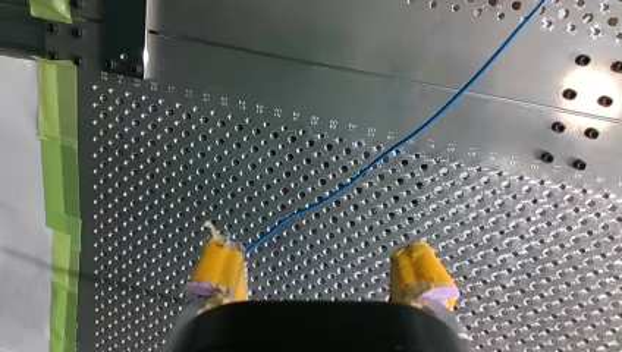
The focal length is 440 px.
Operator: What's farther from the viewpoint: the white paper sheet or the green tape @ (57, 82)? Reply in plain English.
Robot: Looks like the white paper sheet.
